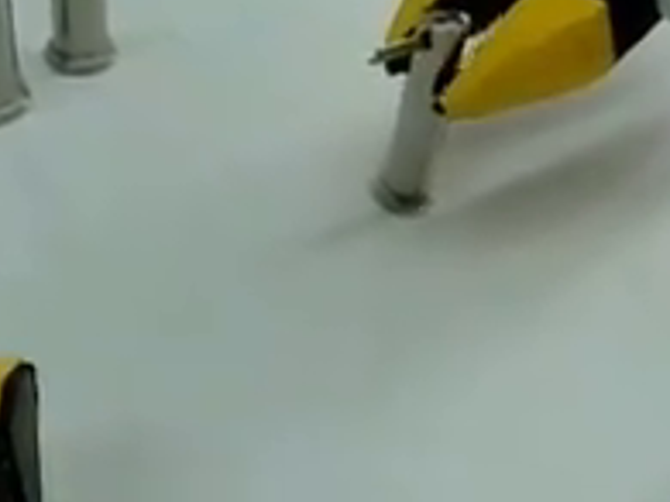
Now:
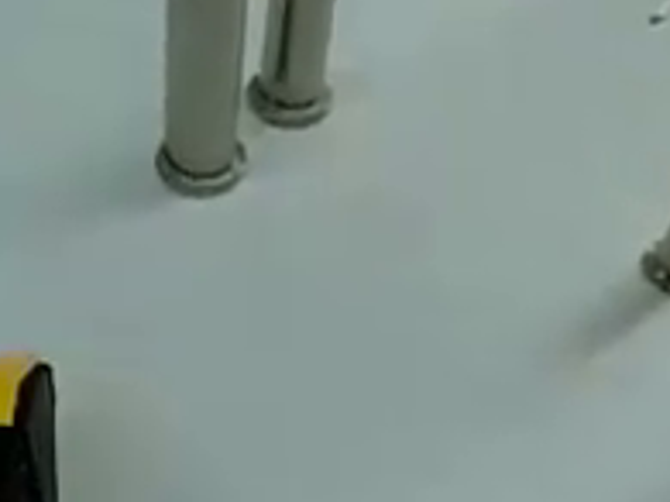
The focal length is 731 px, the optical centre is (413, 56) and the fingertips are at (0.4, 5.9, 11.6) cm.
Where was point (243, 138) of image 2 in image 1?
[28, 82]
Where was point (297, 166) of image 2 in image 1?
[73, 108]
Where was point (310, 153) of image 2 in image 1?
[88, 98]
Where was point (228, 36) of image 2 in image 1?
out of view
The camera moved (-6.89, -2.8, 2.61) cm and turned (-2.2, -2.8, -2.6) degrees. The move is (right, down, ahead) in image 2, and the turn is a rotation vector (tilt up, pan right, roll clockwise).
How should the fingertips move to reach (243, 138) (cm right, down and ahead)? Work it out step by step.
Match in image 1: (28, 82)
Lens distortion: too large to triangulate
Depth ≈ 21.0 cm
Right of the camera = (x - centre x) * depth / focal length = (243 - 413) * 21.0 / 731 = -4.9 cm
Down from the camera = (y - centre y) * depth / focal length = (138 - 56) * 21.0 / 731 = 2.4 cm
From the fingertips = (right, down, depth) - fingertips = (-4.9, 2.4, 21.0) - (0.4, 5.9, 11.6) = (-5.3, -3.5, 9.4) cm
If I closed now, would that point be between the fingertips? no
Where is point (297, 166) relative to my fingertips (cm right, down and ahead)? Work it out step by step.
Match in image 1: (73, 108)
Lens distortion: too large to triangulate
Depth ≈ 20.5 cm
Right of the camera = (x - centre x) * depth / focal length = (297 - 413) * 20.5 / 731 = -3.3 cm
Down from the camera = (y - centre y) * depth / focal length = (166 - 56) * 20.5 / 731 = 3.1 cm
From the fingertips = (right, down, depth) - fingertips = (-3.3, 3.1, 20.5) - (0.4, 5.9, 11.6) = (-3.7, -2.8, 8.9) cm
If I closed now, would that point be between the fingertips? no
